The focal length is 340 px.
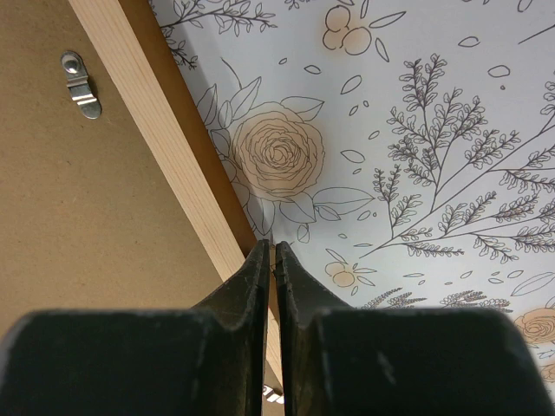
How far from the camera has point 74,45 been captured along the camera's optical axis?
117 millimetres

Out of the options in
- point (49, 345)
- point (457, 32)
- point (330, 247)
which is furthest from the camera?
point (330, 247)

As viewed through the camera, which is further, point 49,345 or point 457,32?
point 457,32

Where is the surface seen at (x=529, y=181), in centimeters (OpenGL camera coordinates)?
(10.1, 1.1, -13.4)

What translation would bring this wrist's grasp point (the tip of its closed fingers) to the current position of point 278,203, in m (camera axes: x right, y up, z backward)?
(0.003, 0.020, -0.002)

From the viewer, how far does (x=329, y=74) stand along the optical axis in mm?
122

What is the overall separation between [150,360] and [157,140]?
0.10 m

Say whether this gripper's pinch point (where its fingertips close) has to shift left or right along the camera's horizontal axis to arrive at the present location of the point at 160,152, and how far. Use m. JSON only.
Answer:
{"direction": "left", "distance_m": 0.038}

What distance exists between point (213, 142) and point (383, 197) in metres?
0.07

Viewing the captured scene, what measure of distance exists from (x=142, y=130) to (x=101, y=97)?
2.6 centimetres

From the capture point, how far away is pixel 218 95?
0.427 feet

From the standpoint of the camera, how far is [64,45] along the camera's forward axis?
4.63 inches

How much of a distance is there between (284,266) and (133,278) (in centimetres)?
10.0

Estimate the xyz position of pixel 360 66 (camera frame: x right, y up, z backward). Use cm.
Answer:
(3.0, 5.1, -12.0)

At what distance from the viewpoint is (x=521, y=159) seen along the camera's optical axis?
0.13 m

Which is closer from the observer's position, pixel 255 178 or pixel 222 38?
pixel 222 38

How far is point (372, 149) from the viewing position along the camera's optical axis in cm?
13.4

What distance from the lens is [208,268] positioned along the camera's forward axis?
166 millimetres

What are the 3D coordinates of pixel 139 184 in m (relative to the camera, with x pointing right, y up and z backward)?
(-0.058, 0.011, -0.144)

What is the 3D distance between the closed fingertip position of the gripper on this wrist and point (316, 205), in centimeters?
2.8

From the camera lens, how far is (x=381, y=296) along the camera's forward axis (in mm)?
173

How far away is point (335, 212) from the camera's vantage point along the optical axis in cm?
15.1

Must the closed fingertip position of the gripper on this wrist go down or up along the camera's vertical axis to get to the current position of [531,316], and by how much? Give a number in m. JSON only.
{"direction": "down", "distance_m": 0.036}

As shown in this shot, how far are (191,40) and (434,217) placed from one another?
0.12 metres

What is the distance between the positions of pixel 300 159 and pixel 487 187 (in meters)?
0.08

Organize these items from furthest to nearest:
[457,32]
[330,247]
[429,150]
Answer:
1. [330,247]
2. [429,150]
3. [457,32]

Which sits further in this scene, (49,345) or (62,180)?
(62,180)
